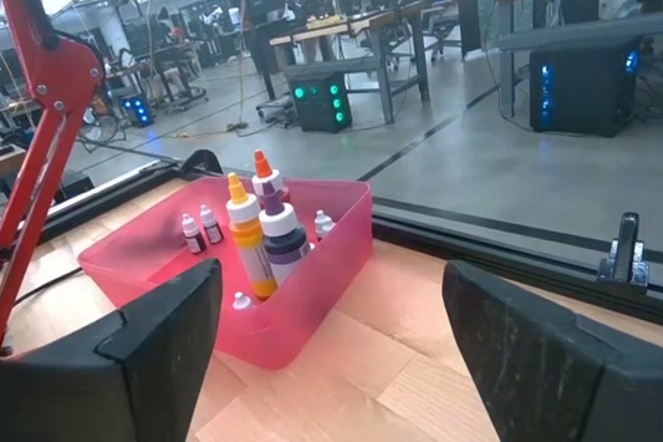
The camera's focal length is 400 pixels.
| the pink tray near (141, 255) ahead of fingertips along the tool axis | 32.0 centimeters |
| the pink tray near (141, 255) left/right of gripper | left |
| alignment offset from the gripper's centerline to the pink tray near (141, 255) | left by 19.4 centimeters; down by 14.5 centimeters |
